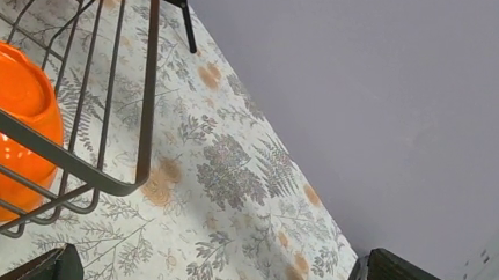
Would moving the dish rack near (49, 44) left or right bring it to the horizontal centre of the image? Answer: Right.
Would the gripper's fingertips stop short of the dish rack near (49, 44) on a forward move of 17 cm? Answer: Yes.
